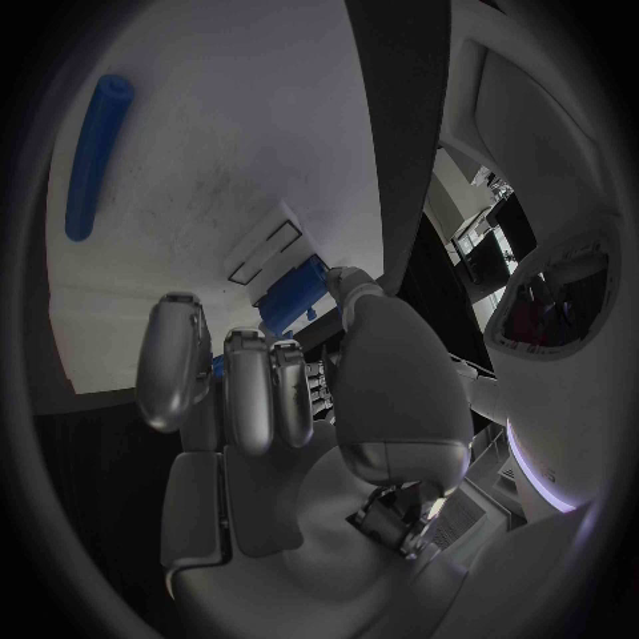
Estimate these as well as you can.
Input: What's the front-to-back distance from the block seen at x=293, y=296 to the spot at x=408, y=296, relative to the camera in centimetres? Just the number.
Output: 115.5
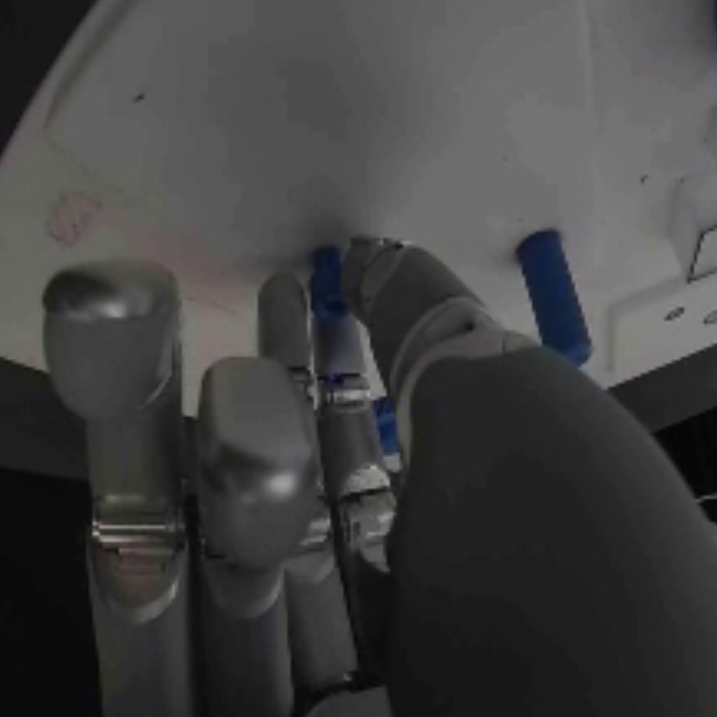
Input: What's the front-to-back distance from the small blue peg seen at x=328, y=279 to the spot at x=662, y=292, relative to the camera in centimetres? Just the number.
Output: 8.0
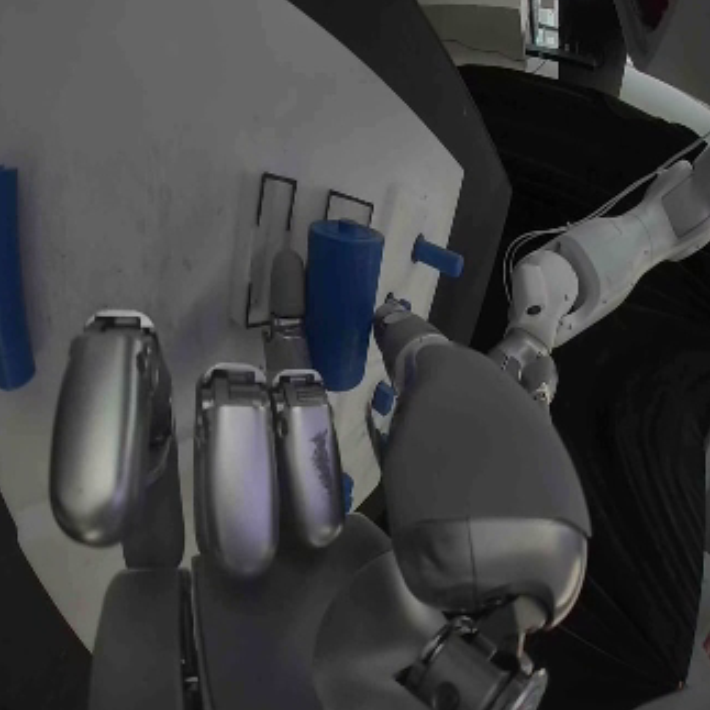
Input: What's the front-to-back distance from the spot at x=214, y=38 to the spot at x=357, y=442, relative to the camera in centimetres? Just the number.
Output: 23.3
